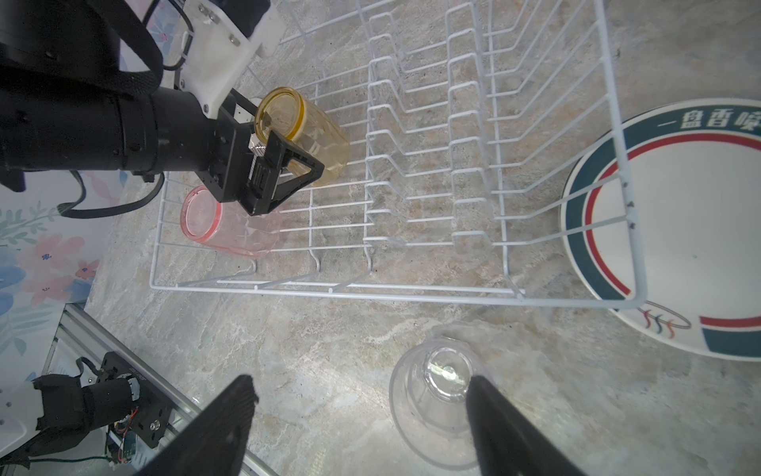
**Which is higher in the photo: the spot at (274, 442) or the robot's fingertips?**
The robot's fingertips

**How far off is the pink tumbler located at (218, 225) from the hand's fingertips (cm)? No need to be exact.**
About 26 centimetres

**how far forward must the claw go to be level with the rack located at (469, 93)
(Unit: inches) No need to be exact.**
About 12 inches

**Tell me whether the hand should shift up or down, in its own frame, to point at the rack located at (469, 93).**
Up

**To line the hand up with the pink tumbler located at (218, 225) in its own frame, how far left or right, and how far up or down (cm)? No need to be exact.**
Left: 15 centimetres, then down: 3 centimetres

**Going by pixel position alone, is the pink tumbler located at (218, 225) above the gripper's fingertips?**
Yes

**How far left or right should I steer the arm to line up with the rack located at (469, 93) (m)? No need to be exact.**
Right: 0.14 metres

